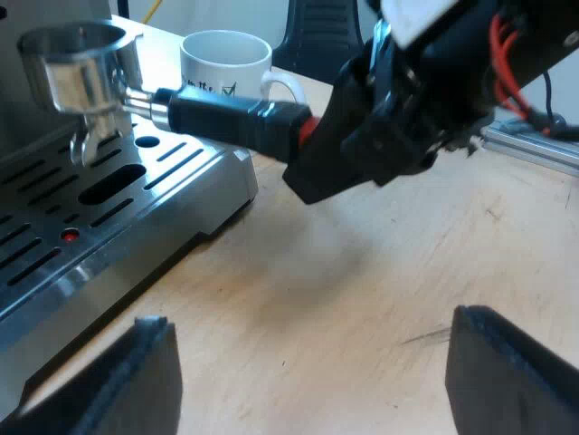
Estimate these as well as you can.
Prompt: For the log: distance between the surface at (155, 401) and the pale wooden table at (398, 272)? Measure in cm. Number only.
Response: 33.4

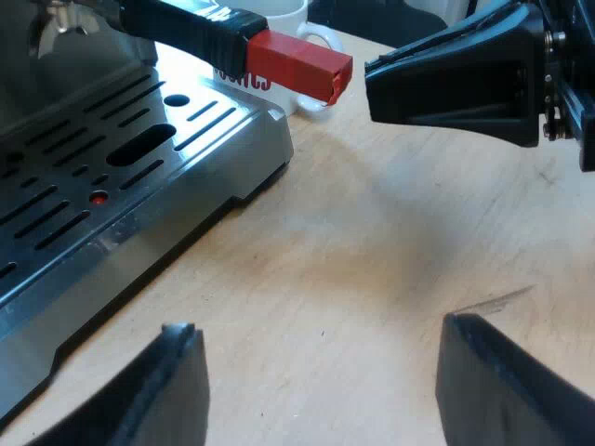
Prompt: For the log: distance between the white mug at (288, 23) and the surface at (260, 292)? Measure in cm. Number only.
Response: 22.5

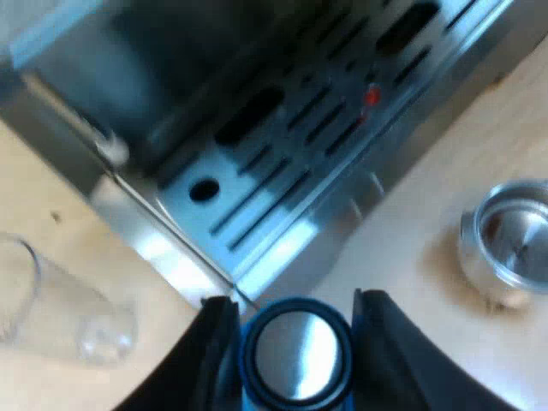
Prompt: For the log: distance between the blue tamper at (295, 353) and the small red marker at (371, 97)? Measure in cm. Number only.
Response: 23.4

